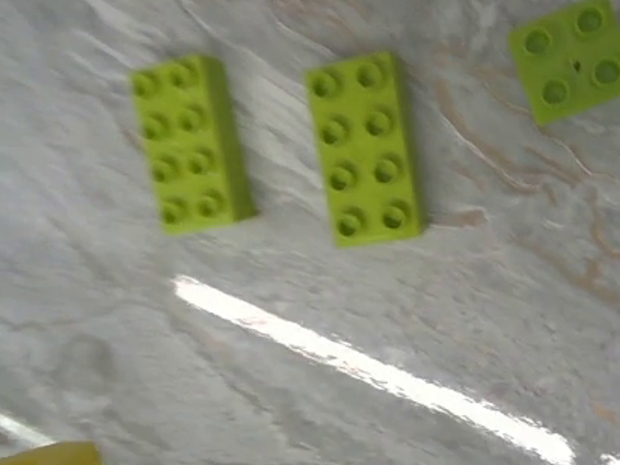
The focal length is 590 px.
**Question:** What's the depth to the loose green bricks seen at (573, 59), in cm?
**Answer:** 17.5 cm

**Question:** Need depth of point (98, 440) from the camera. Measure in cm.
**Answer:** 28.7 cm

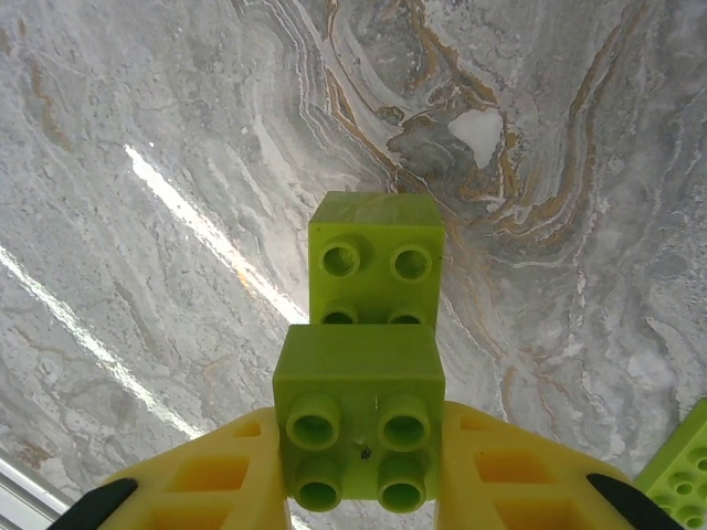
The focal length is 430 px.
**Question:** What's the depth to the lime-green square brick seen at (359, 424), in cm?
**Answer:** 8.3 cm

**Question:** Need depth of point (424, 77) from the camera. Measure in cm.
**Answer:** 15.6 cm

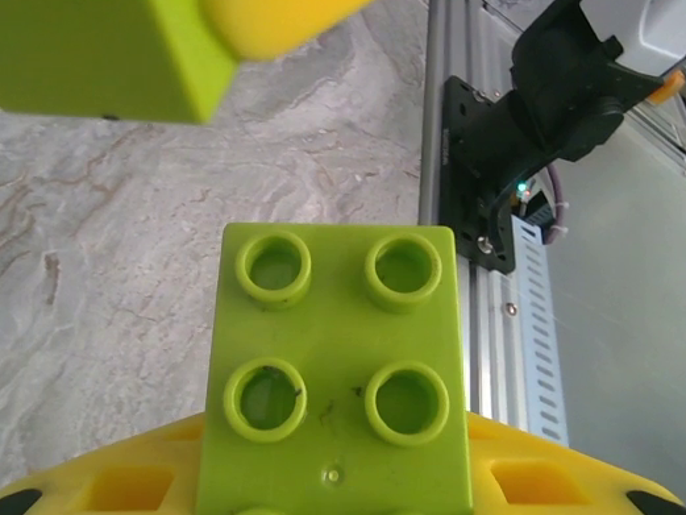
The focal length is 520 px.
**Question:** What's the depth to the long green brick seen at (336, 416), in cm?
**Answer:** 6.1 cm

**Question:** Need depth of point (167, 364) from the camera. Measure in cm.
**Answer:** 22.9 cm

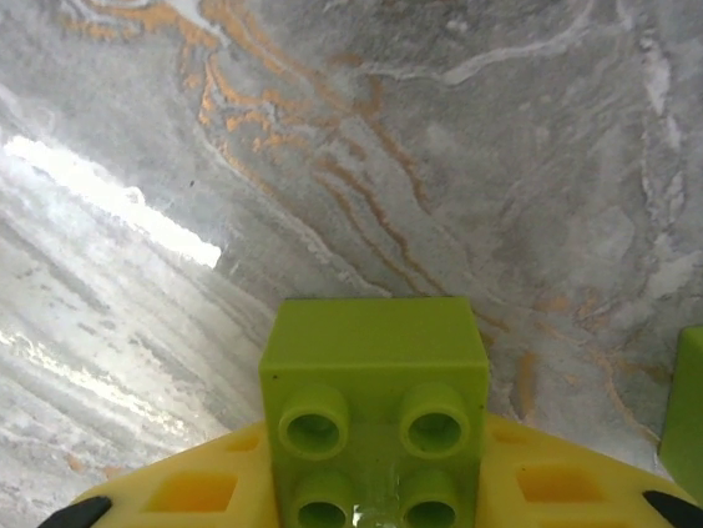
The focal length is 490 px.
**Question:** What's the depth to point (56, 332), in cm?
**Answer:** 8.9 cm

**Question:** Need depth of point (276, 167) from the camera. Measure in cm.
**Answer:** 7.4 cm

